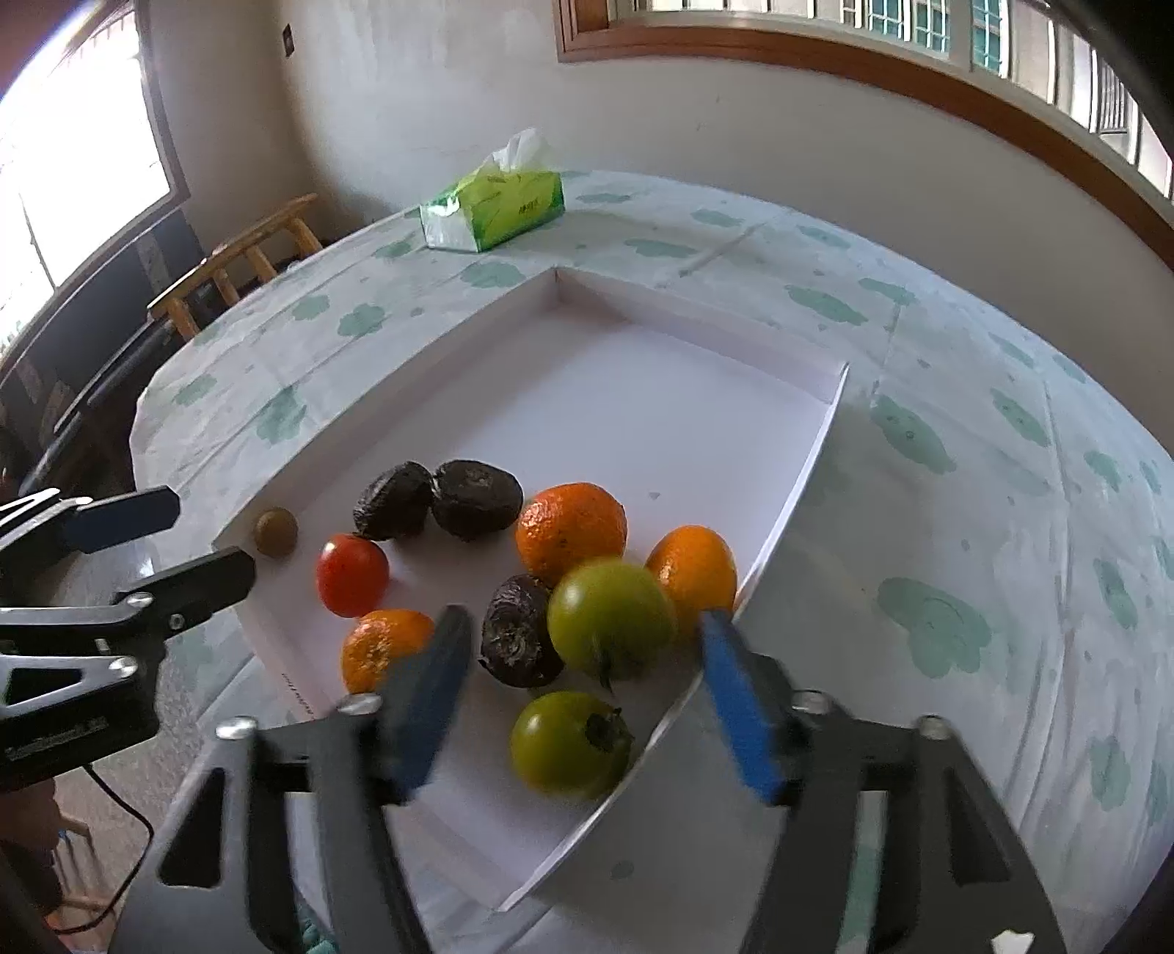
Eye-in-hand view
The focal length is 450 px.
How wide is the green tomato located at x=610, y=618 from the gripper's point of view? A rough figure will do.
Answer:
4 centimetres
